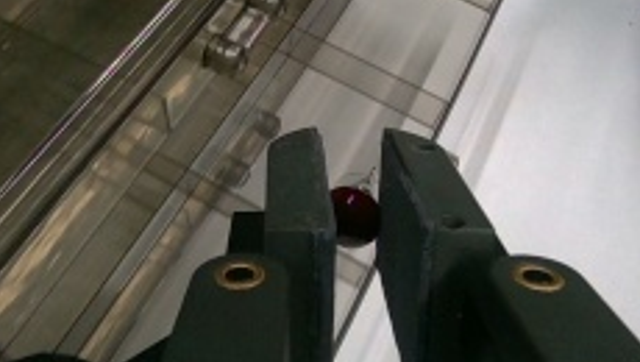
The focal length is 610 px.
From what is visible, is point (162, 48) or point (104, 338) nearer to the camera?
point (162, 48)

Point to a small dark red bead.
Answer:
(352, 215)

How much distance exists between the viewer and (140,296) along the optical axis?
223 millimetres

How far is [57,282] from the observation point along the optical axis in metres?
0.151

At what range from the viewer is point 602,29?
0.320m

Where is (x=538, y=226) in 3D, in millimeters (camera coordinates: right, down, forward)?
(92, 19, 261)

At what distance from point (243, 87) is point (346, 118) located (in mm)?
74

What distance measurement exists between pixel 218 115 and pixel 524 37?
184mm

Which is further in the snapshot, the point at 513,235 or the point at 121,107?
the point at 513,235

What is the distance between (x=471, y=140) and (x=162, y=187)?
149 millimetres

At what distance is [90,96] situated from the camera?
0.142 metres

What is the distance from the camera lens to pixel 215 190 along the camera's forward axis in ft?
0.796

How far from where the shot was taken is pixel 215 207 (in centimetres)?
24.5

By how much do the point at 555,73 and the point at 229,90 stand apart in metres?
0.179

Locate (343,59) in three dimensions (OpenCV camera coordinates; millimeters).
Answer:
(11, -59, 292)

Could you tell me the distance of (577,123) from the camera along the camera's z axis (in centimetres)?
28.9

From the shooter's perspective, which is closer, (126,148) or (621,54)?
(126,148)

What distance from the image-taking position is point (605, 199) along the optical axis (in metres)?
0.271
